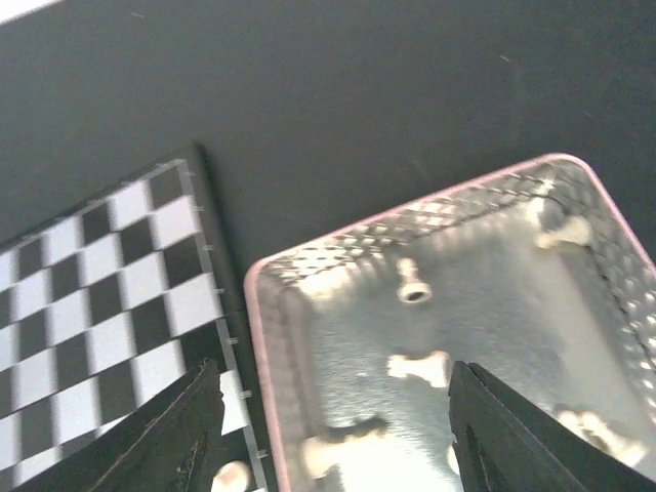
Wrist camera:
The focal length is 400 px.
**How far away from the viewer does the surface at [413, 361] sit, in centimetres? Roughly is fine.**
About 21 centimetres.

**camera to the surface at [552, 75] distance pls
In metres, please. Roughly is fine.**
About 0.25 metres.

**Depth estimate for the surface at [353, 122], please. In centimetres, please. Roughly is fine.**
About 28 centimetres.

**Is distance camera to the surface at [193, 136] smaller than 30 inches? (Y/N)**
Y.

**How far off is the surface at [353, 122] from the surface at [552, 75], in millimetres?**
About 129 millimetres.

